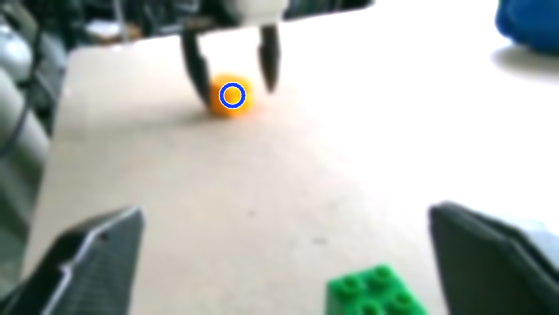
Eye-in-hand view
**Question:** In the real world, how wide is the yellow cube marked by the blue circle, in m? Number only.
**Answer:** 0.042

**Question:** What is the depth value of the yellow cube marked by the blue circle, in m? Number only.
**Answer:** 0.409

